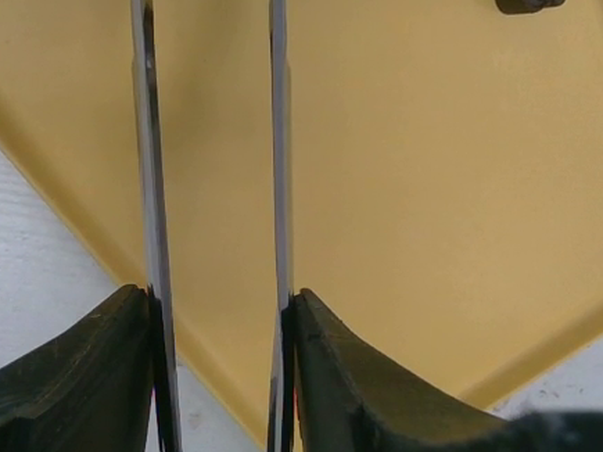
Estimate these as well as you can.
point (228, 215) compared to point (265, 420), nearer:
point (228, 215)
point (265, 420) to point (92, 377) straight line:
7.9 in
point (386, 117) observed depth:
9.4 in
closer to camera (point (92, 377) vs point (460, 192)):
point (92, 377)
